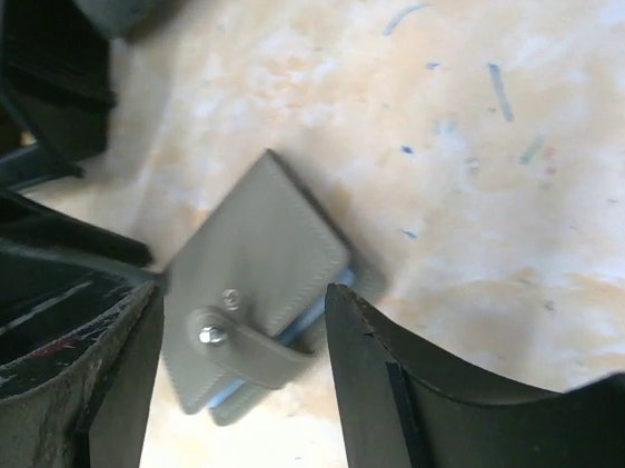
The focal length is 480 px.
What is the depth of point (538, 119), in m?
0.168
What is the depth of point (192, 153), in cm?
26.3
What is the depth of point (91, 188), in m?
0.310
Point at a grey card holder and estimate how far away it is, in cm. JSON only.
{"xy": [257, 264], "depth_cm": 20.4}
